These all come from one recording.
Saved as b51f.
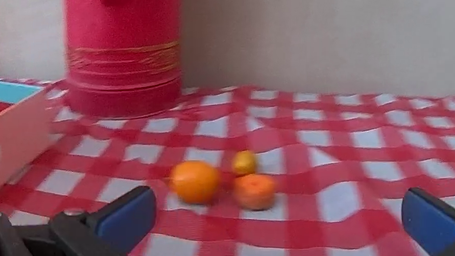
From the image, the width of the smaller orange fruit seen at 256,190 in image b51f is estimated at 32 mm.
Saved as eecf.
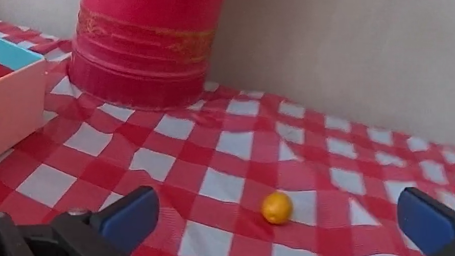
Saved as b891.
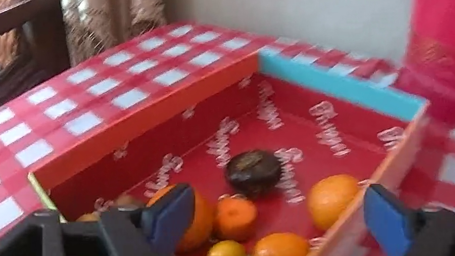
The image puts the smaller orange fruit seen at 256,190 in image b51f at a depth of 266 mm.
